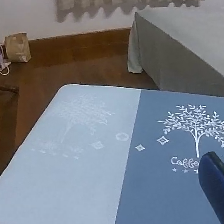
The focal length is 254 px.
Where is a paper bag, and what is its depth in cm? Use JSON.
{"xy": [18, 47], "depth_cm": 229.9}
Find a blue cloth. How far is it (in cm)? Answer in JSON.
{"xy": [97, 173], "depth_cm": 54.5}
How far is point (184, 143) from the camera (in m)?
0.61
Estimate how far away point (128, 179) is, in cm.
52.5
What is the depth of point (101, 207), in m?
0.46
